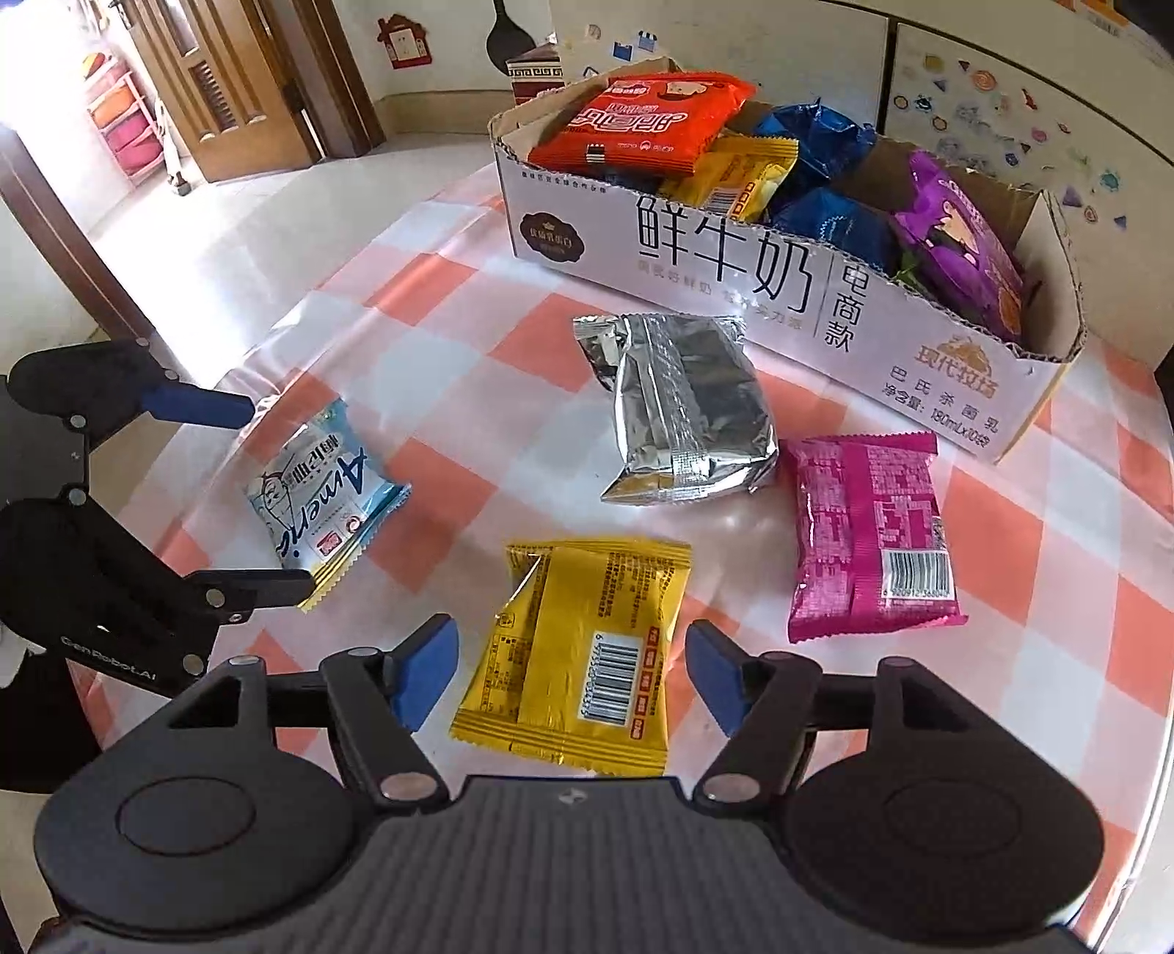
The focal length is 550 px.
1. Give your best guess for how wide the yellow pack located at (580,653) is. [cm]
5.7cm
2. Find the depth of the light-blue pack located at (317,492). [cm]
21.4cm
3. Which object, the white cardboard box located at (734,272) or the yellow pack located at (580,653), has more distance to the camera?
the white cardboard box
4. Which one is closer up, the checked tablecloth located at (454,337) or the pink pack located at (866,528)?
the pink pack
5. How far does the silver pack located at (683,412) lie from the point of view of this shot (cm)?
19.1cm
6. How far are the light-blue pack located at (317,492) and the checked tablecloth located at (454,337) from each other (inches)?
4.3in
